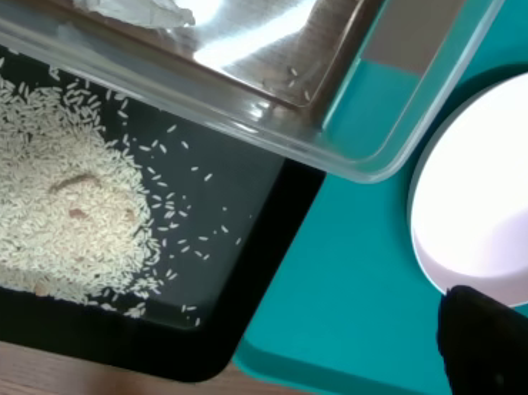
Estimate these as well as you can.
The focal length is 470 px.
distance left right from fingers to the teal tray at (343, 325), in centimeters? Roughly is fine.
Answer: right 10cm
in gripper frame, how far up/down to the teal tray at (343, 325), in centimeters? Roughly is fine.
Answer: down 22cm
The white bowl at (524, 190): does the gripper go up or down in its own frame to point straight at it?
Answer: down
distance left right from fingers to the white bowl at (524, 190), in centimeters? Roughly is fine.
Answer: right 23cm
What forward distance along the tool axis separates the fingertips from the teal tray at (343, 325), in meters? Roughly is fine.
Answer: 0.19m
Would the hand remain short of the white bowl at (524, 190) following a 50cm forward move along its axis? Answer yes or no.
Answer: no
